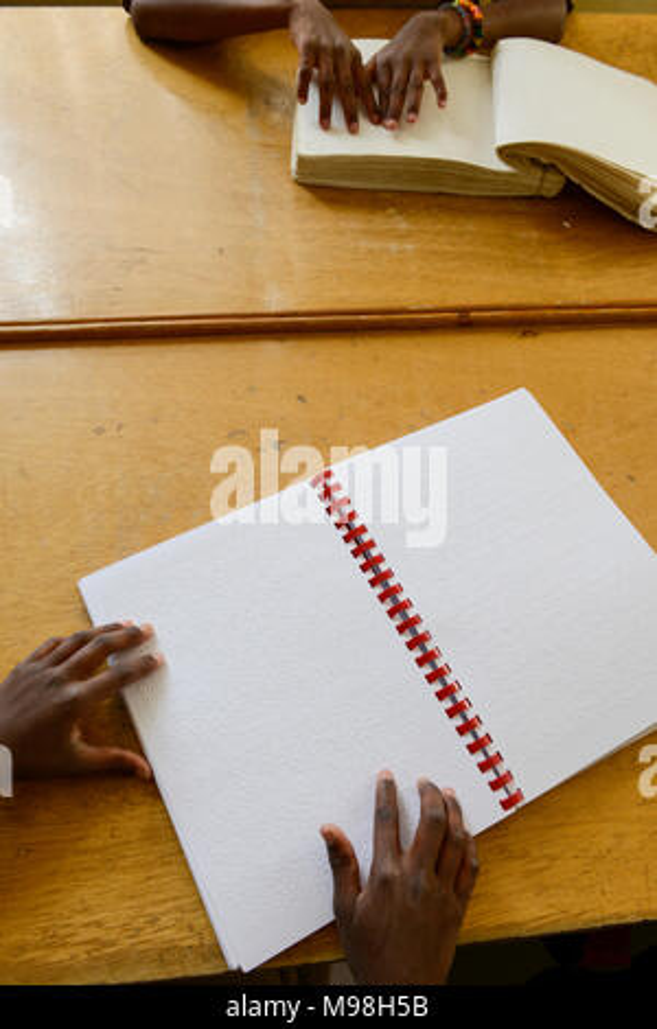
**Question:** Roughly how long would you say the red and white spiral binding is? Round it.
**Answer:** 27cm

